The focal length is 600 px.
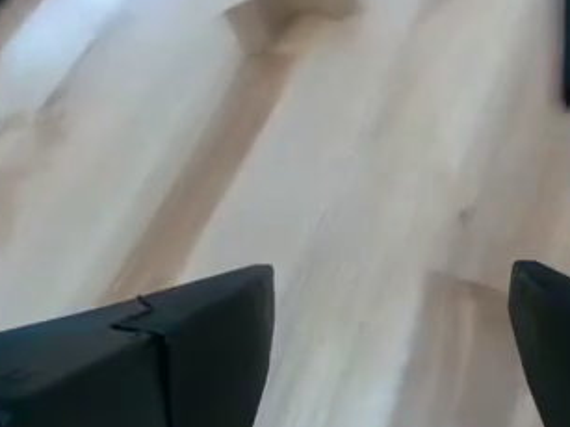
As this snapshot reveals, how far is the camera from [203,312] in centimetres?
8.0

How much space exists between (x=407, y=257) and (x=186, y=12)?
0.633 feet

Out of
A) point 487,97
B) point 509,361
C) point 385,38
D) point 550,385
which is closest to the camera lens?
point 550,385

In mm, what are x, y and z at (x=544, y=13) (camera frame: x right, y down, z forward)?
(111, -85, 243)

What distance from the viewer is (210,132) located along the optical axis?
0.894 ft

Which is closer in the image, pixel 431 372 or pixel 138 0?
pixel 431 372

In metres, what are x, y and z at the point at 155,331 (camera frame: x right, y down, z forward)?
(-0.014, 0.013, 0.067)

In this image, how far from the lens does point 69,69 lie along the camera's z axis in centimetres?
33.0

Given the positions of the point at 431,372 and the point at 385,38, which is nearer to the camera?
the point at 431,372

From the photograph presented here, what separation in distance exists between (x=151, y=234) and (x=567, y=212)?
161mm

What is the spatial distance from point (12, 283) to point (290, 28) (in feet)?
0.556

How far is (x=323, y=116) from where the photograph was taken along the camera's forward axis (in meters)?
0.255

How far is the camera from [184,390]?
0.223ft

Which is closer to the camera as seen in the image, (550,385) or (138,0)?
(550,385)

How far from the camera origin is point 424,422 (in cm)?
18.2

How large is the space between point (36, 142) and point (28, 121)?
1.8cm

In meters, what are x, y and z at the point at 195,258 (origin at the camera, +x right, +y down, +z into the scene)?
(-0.034, 0.018, 0.240)

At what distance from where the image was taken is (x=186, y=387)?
0.069 m

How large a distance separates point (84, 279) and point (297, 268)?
9.2 cm

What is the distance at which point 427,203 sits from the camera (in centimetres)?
21.8

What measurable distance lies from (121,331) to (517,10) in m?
0.240

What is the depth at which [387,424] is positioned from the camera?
18.5cm

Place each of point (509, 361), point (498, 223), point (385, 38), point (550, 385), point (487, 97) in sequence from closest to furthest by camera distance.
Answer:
point (550, 385)
point (509, 361)
point (498, 223)
point (487, 97)
point (385, 38)
